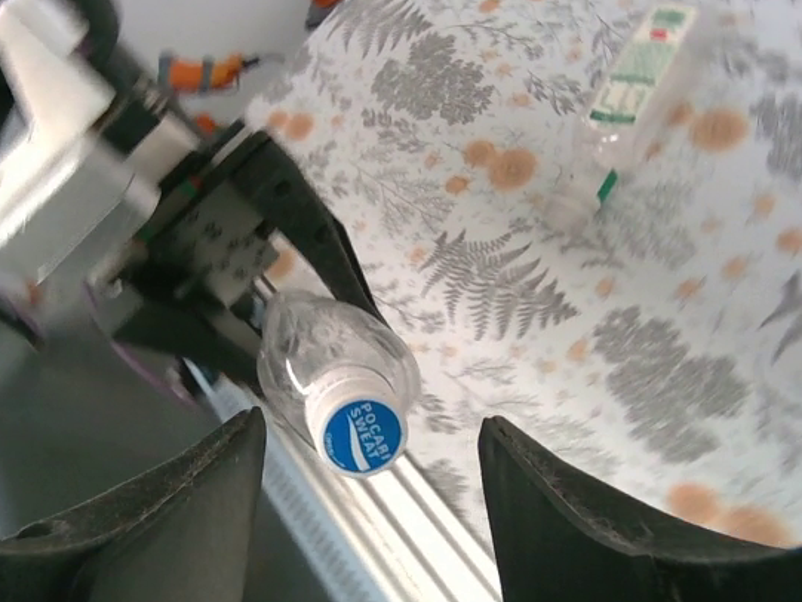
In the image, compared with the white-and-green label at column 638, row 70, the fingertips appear lower.
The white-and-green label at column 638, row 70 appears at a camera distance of 464mm.
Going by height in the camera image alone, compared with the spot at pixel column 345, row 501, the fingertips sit higher.
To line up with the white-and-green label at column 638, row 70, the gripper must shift right.
